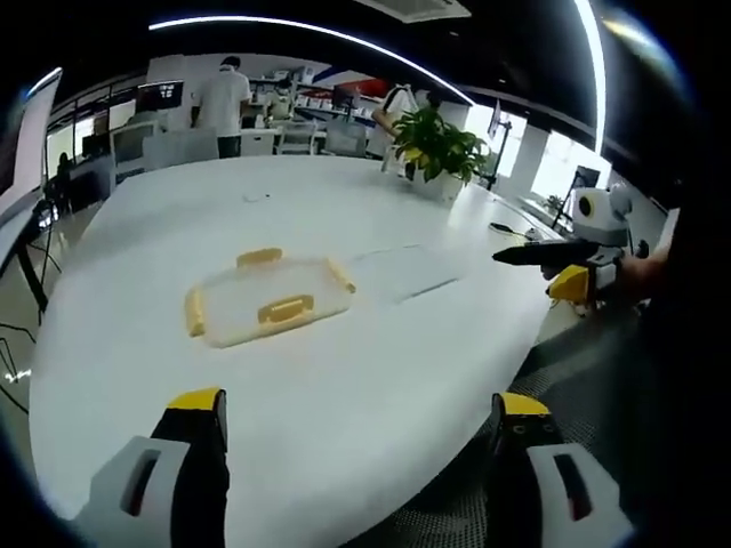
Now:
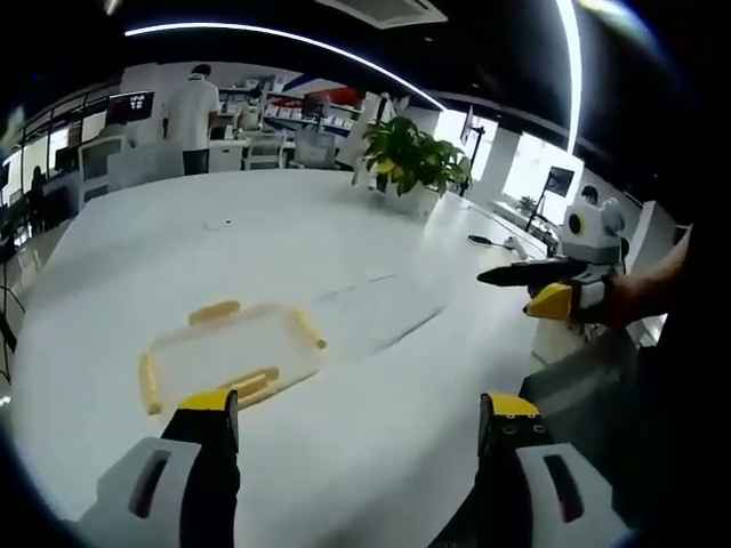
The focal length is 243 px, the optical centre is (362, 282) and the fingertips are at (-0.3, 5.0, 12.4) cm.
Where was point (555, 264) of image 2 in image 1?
[567, 244]
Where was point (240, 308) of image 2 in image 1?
[282, 256]
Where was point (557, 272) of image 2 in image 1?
[570, 252]
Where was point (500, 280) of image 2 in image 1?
[515, 259]
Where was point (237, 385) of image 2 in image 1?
[275, 307]
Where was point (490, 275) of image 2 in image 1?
[505, 254]
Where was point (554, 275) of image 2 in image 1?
[567, 256]
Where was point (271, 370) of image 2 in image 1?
[308, 297]
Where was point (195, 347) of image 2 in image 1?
[240, 284]
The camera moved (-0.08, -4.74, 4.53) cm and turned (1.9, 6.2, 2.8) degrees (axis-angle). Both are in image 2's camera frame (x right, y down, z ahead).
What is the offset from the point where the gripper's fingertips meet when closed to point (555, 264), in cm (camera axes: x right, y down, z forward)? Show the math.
Same point in image 1: (567, 244)
Lens distortion: too large to triangulate
Depth by eye ≈ 22.5 cm
Right of the camera ≈ 23.6 cm
Down from the camera ≈ -2.3 cm
Offset = (right, down, depth) - fingertips = (23.6, -2.3, 22.5) - (-0.3, 5.0, 12.4) = (23.9, -7.3, 10.1) cm
Is that point where the fingertips would close? no
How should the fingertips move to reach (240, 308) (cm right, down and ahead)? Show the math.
Same point in image 1: (282, 256)
Lens distortion: too large to triangulate
Depth by eye ≈ 27.1 cm
Right of the camera ≈ -15.0 cm
Down from the camera ≈ 3.2 cm
Offset = (right, down, depth) - fingertips = (-15.0, 3.2, 27.1) - (-0.3, 5.0, 12.4) = (-14.7, -1.8, 14.7) cm
Is that point where the fingertips would close? no
